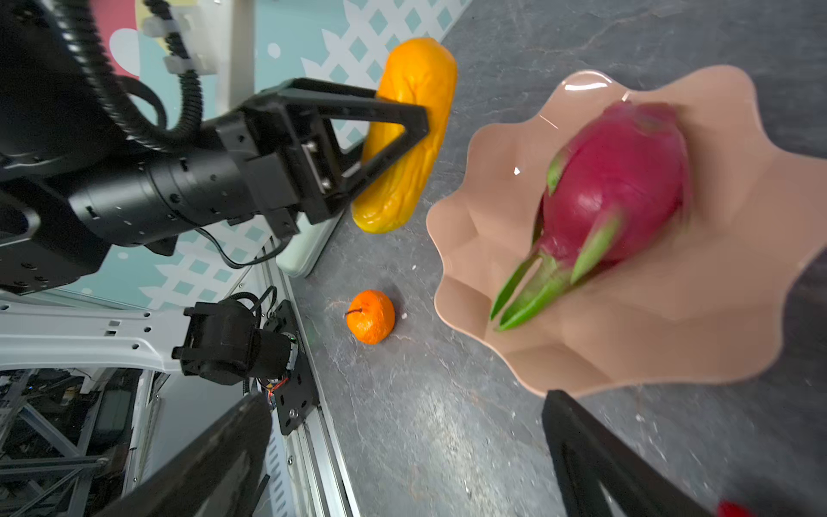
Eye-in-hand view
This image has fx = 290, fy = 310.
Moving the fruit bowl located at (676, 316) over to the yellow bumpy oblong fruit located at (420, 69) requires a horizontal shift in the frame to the left.
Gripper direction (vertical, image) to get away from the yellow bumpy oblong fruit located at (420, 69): down.
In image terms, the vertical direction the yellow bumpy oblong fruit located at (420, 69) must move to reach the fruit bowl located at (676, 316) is down.
